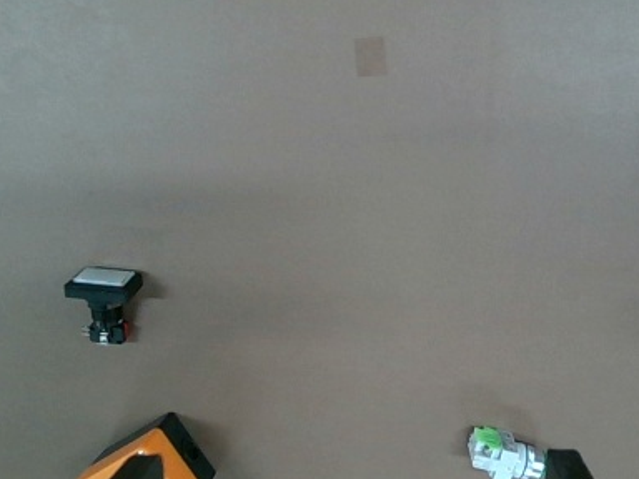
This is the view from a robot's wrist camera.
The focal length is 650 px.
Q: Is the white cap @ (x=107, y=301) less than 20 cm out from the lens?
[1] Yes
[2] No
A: [2] No
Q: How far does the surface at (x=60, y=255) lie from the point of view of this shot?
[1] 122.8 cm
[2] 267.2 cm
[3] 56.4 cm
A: [3] 56.4 cm
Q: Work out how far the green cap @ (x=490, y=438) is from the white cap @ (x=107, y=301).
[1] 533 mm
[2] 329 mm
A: [2] 329 mm
